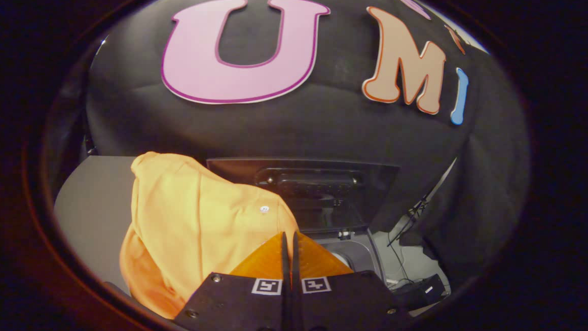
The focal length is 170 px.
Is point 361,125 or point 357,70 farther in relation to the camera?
point 361,125

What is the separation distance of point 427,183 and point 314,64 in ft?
1.946

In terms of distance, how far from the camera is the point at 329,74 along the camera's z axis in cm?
21.0

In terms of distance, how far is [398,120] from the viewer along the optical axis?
282 mm

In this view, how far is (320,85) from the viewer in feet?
0.717

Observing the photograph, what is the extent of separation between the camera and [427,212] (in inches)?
25.38

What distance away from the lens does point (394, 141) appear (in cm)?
31.5

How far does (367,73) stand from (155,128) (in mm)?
361

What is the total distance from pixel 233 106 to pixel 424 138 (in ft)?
1.446

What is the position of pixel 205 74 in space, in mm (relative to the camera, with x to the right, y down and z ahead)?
(-121, -143, 170)

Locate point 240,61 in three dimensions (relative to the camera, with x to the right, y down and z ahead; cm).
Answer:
(-7.2, -16.1, 17.3)

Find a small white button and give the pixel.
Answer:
[264,209]

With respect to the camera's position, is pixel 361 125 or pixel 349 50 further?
pixel 361 125

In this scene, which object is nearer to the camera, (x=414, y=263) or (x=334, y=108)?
(x=334, y=108)

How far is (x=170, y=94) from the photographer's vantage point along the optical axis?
17.0 cm

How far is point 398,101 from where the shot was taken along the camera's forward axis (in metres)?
0.257

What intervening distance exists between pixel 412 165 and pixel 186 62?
560 millimetres

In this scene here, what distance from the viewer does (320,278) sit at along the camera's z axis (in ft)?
0.200
